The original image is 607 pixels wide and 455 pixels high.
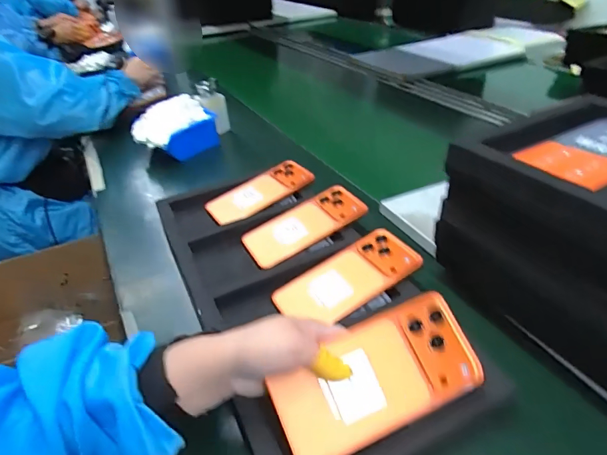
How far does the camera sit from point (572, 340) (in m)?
0.354

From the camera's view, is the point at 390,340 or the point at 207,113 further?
the point at 207,113

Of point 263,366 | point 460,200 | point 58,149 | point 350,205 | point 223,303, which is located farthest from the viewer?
point 58,149

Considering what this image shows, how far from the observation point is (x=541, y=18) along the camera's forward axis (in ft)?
7.575

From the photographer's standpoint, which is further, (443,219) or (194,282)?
(194,282)

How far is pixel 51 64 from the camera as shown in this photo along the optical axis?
31.90 inches

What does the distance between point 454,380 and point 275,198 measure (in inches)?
14.32

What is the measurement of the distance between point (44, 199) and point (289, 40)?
1.094 metres

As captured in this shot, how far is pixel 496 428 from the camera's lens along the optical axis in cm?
34.4

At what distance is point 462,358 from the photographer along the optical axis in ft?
1.072

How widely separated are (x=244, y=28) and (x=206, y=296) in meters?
1.628

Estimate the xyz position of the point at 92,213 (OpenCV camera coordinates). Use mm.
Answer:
(-539, -35, 1040)

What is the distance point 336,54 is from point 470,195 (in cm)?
115.8

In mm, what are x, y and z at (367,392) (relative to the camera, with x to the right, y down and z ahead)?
(49, 127, 312)

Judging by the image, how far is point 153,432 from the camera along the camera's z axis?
288 mm

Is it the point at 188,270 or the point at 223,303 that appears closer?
the point at 223,303

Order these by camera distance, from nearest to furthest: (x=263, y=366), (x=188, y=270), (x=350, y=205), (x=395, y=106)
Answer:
(x=263, y=366) < (x=188, y=270) < (x=350, y=205) < (x=395, y=106)

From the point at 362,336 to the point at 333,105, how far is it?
126.1 centimetres

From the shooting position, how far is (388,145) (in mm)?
1412

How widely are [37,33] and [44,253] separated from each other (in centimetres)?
104.8

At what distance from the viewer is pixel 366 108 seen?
53.69 inches

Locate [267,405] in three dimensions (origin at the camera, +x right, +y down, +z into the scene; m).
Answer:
(-0.029, 0.141, 0.323)

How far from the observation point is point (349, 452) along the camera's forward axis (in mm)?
295
